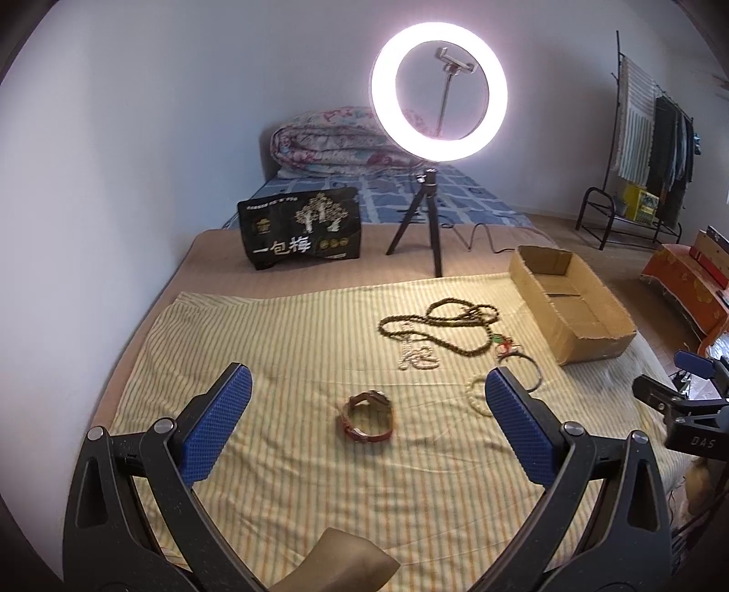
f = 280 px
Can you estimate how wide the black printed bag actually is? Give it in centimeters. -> 12.2
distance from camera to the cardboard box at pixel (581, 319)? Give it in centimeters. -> 41.1
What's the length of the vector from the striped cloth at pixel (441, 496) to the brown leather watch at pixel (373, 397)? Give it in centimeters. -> 13.4
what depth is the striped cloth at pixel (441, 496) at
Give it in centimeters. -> 21.3
